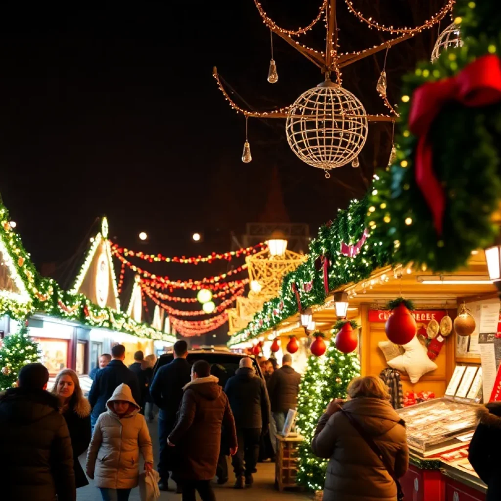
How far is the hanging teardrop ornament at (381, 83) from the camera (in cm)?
829.7
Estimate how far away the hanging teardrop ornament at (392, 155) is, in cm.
732.8
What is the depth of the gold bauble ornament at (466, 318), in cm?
875.0
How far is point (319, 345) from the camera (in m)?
12.031
